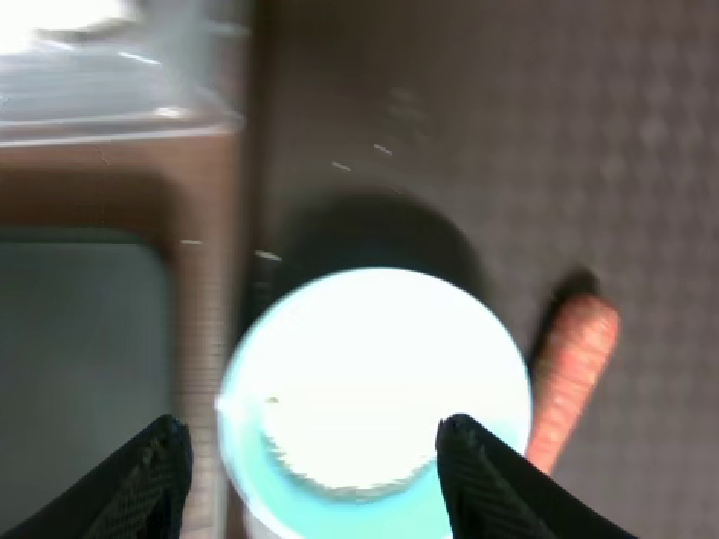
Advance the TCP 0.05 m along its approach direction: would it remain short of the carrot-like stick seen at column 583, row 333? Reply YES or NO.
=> YES.
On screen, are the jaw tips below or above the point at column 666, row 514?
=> Above.
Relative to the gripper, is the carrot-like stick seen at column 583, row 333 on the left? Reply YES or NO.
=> NO.
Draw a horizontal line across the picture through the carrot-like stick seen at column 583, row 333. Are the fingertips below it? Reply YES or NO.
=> YES.
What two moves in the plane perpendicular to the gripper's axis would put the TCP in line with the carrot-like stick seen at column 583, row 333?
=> Right: 0.122 m, down: 0.051 m.
